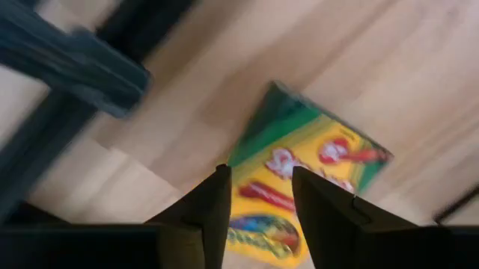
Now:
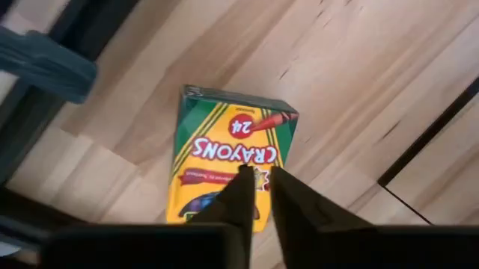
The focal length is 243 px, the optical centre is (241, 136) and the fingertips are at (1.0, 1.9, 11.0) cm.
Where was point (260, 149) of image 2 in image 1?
[336, 180]
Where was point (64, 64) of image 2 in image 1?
[112, 72]
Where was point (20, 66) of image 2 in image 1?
[59, 73]
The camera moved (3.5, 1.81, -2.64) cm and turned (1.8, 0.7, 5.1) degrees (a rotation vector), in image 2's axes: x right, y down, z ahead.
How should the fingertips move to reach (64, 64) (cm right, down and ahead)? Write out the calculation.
Same point in image 1: (112, 72)
Lens distortion: small
With the camera's turn undone = (112, 72) rotated by (-1.8, -0.7, -5.1) degrees = (104, 91)
Disparity in x = 104 - 64 = 40 px
Pixels from centre = 104 - 241 = -137 px
Depth = (focal length * move right - pixels from centre * move ahead) / disparity = (243 * 3.5 - (-137) * (-2.64)) / 40 = (850.5 - 361.68) / 40 = 488.82 / 40 = 12.2 cm
Right of the camera = (x - centre x) * depth / focal length = (64 - 241) * 12.2 / 243 = -8.9 cm
Down from the camera = (y - centre y) * depth / focal length = (64 - 136) * 12.2 / 243 = -3.6 cm
Offset = (right, down, depth) - fingertips = (-8.9, -3.6, 12.2) - (1.0, 1.9, 11.0) = (-9.9, -5.5, 1.2) cm
Between the fingers? no
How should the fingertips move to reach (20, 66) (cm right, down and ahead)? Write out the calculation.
Same point in image 1: (59, 73)
Lens distortion: small
With the camera's turn undone = (59, 73) rotated by (-1.8, -0.7, -5.1) degrees = (51, 97)
Disparity in x = 51 - 20 = 31 px
Pixels from centre = 51 - 241 = -190 px
Depth = (focal length * move right - pixels from centre * move ahead) / disparity = (243 * 3.5 - (-190) * (-2.64)) / 31 = (850.5 - 501.6) / 31 = 348.9 / 31 = 11.3 cm
Right of the camera = (x - centre x) * depth / focal length = (20 - 241) * 11.3 / 243 = -10.3 cm
Down from the camera = (y - centre y) * depth / focal length = (66 - 136) * 11.3 / 243 = -3.3 cm
Offset = (right, down, depth) - fingertips = (-10.3, -3.3, 11.3) - (1.0, 1.9, 11.0) = (-11.3, -5.2, 0.3) cm
Between the fingers? no
